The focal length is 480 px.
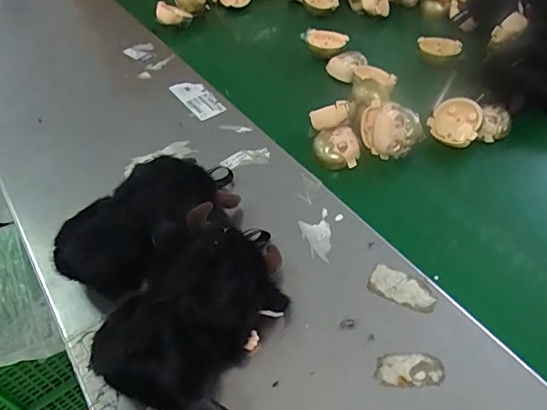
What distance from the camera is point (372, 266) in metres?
0.363

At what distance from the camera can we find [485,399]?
0.290 meters

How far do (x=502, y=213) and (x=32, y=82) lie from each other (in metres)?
0.575

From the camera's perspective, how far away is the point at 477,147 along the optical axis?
1.578 ft

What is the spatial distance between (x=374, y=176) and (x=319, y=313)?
178mm

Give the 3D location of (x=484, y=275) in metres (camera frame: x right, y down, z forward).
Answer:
(0.168, 0.056, 0.380)

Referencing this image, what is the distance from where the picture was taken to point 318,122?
1.605 feet

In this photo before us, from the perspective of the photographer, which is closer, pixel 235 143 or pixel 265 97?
pixel 235 143

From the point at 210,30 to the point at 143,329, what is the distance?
535mm

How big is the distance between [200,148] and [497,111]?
0.983 ft

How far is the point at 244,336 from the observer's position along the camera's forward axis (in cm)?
31.7

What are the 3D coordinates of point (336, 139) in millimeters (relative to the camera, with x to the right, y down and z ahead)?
(61, -64, 469)

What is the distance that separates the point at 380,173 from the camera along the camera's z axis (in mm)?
467

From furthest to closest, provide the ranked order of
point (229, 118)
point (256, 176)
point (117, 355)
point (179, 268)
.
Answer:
1. point (229, 118)
2. point (256, 176)
3. point (179, 268)
4. point (117, 355)

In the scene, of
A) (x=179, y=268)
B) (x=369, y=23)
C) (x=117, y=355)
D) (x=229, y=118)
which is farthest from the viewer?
(x=369, y=23)

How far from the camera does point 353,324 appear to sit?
330mm

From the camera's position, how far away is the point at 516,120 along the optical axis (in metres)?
0.487

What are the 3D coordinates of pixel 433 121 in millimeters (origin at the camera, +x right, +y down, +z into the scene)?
(162, -85, 484)

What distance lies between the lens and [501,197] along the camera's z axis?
0.435 meters

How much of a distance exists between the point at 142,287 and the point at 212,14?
518mm

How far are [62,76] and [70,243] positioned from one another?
0.356 meters

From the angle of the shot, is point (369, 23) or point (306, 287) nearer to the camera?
point (306, 287)
